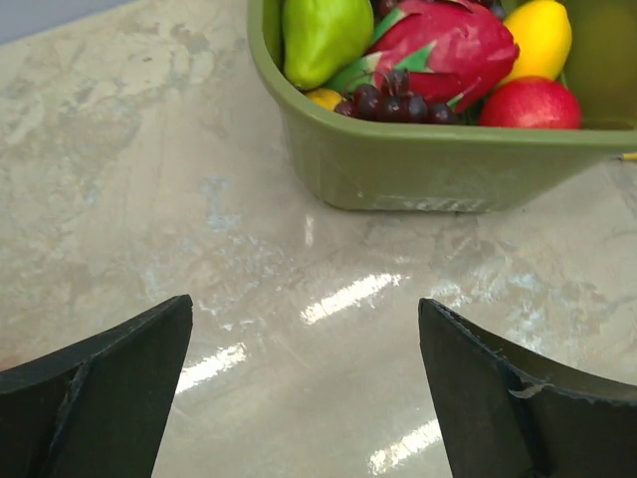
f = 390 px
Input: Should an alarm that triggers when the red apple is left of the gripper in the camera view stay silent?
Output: yes
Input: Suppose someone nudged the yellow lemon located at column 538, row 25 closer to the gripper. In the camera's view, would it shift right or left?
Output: left
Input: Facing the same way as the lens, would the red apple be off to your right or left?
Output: right
